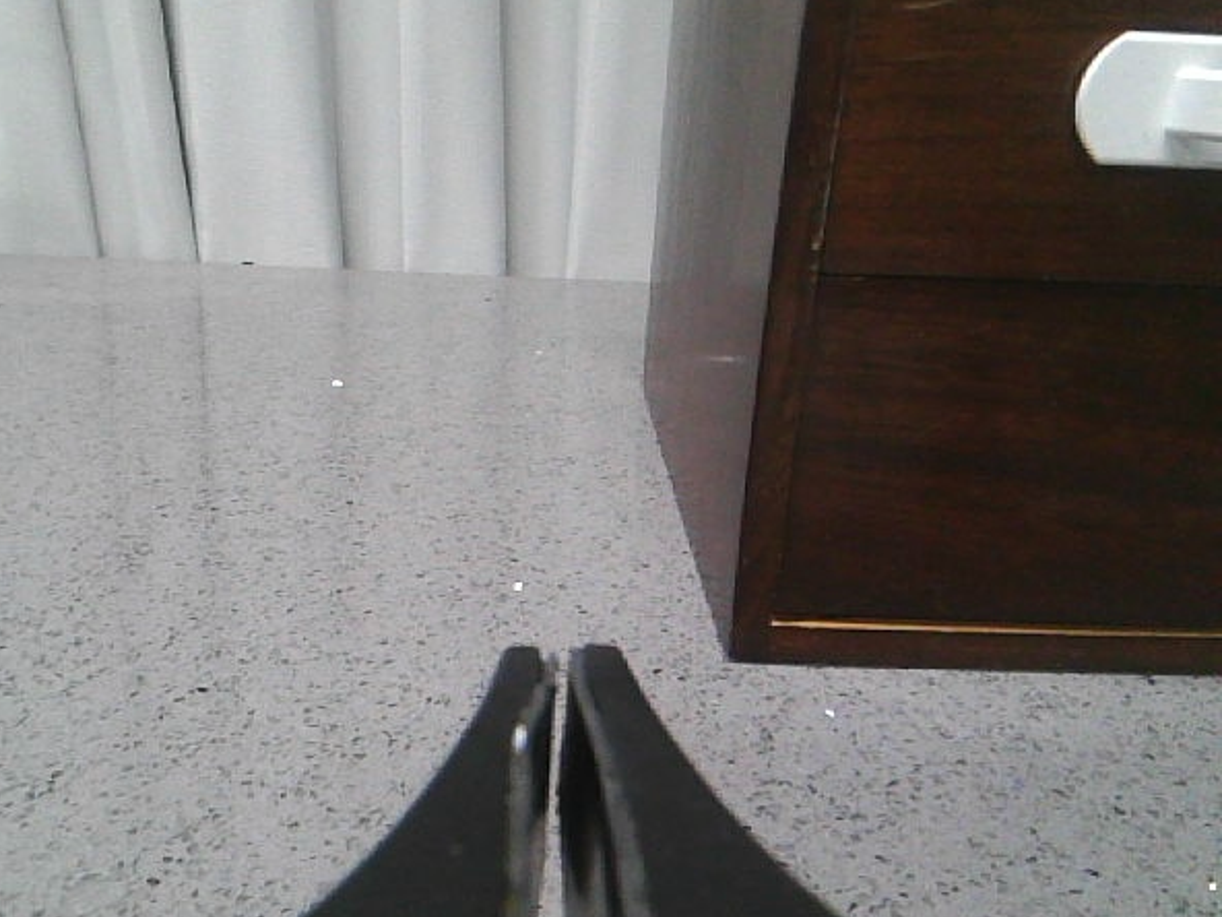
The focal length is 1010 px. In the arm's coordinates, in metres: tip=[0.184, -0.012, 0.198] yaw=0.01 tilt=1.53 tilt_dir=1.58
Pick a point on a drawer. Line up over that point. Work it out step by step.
Drawer: at (1026, 131)
Spot straight below the gripper: below the picture
Gap right in the picture ≈ 0.113 m
Gap up in the picture ≈ 0.160 m
Picture right, in the arm's axes = (cos(yaw), sin(yaw)) = (cos(0.01), sin(0.01)) = (1.000, 0.010)
Picture up, in the arm's axes = (-sin(yaw), cos(yaw)) = (-0.010, 1.000)
Move = gap right * picture right + gap up * picture up = 0.113 * (1.000, 0.010) + 0.160 * (-0.010, 1.000) = (0.111, 0.161) m
Goal = tip + move = (0.184, -0.012) + (0.111, 0.161) = (0.295, 0.149) m
Length of the move = sqrt(0.111^2 + 0.161^2) = 0.196 m
Lined up before moving (within 0.02 m)? 0.196 >= 0.02, so no
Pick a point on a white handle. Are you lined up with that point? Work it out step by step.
White handle: at (1150, 100)
Spot straight below the gripper: below the picture
Gap right in the picture ≈ 0.138 m
Gap up in the picture ≈ 0.155 m
Picture right, in the arm's axes = (cos(yaw), sin(yaw)) = (cos(0.01), sin(0.01)) = (1.000, 0.010)
Picture up, in the arm's axes = (-sin(yaw), cos(yaw)) = (-0.010, 1.000)
Move = gap right * picture right + gap up * picture up = 0.138 * (1.000, 0.010) + 0.155 * (-0.010, 1.000) = (0.136, 0.156) m
Goal = tip + move = (0.184, -0.012) + (0.136, 0.156) = (0.320, 0.144) m
Length of the move = sqrt(0.136^2 + 0.156^2) = 0.207 m
Lined up (within 0.02 m)? 0.207 >= 0.02, so no
